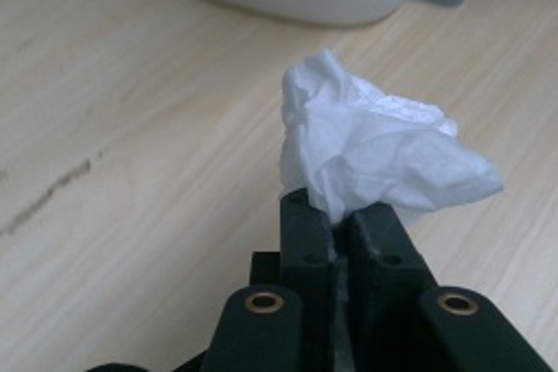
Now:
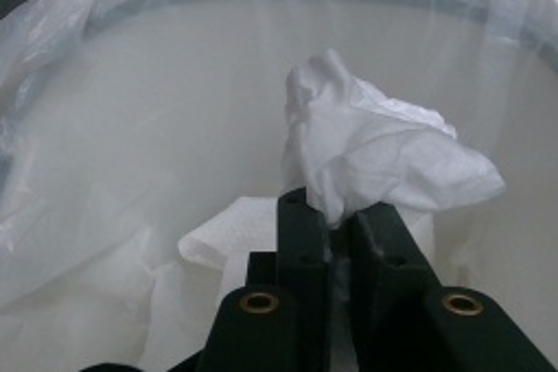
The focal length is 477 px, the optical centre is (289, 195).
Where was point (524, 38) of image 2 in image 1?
out of view
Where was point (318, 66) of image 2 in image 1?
moved
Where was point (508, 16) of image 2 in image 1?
out of view
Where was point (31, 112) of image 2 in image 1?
out of view
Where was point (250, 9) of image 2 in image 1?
out of view
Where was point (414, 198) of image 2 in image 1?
moved
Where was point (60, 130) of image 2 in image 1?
out of view
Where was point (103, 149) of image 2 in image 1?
out of view
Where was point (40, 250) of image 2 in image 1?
out of view
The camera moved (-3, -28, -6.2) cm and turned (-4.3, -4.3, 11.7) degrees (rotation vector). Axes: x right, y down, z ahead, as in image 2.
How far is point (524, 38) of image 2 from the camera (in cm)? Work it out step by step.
Match in image 1: out of view, so can't triangulate
Depth by eye ≈ 15.6 cm
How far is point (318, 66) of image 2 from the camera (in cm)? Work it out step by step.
Match in image 1: it moved, so can't triangulate
Depth by eye ≈ 11.9 cm
